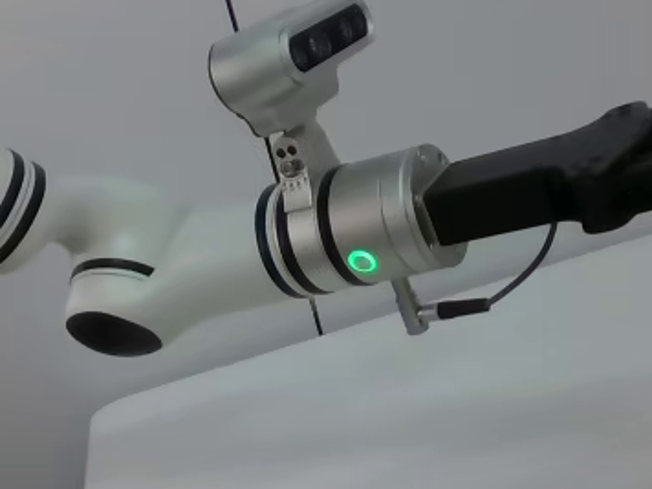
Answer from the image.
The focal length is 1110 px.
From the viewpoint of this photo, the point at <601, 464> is 0.560 m away.
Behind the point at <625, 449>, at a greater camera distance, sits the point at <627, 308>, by 0.185 m.
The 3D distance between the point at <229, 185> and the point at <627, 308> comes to 0.324 m.
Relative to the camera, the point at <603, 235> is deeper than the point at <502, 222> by 0.421 m.
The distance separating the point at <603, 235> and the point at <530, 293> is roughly 0.129 m.
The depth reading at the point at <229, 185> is 0.885 m.
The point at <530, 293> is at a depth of 0.826 m.
